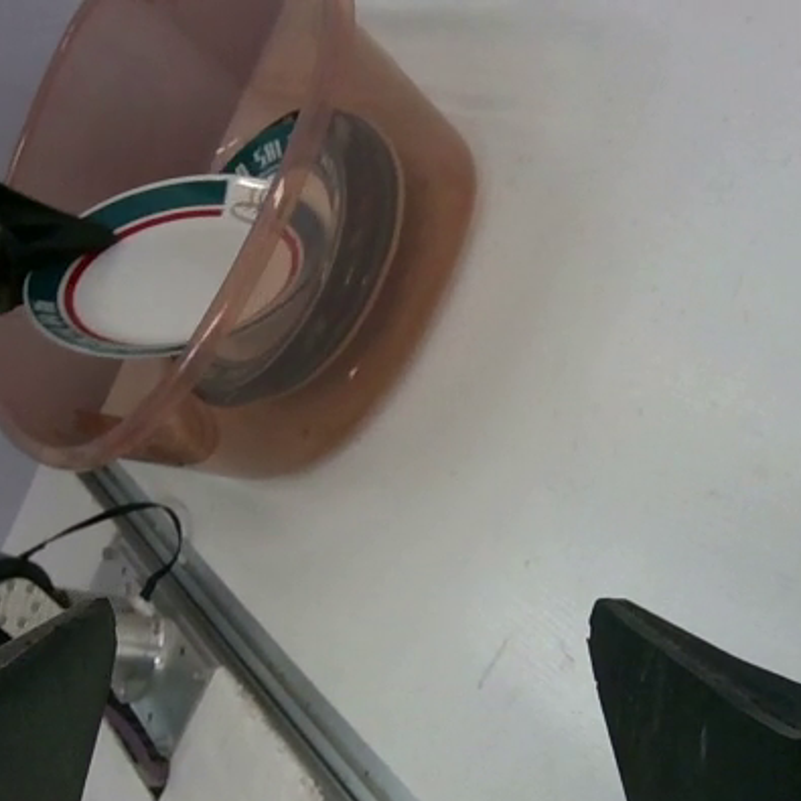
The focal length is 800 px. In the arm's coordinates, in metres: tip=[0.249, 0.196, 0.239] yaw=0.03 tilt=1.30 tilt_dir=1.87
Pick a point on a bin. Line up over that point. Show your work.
Bin: pixel (370, 284)
Spot straight below the gripper: (780, 700)
Gap right in the image ≈ -0.182 m
Gap up in the image ≈ 0.264 m
Image right, in the arm's axes = (cos(yaw), sin(yaw)) = (cos(0.03), sin(0.03)) = (1.000, 0.030)
Image up, in the arm's axes = (-sin(yaw), cos(yaw)) = (-0.030, 1.000)
Move = gap right × image right + gap up × image up = -0.182 × (1.000, 0.030) + 0.264 × (-0.030, 1.000) = (-0.190, 0.259) m
New position = tip + move = (0.249, 0.196) + (-0.190, 0.259) = (0.059, 0.455) m
Distance to move = √((-0.190)² + 0.259²) = 0.321 m
Lined up already (within 0.02 m)? 0.321 ≥ 0.02, so no
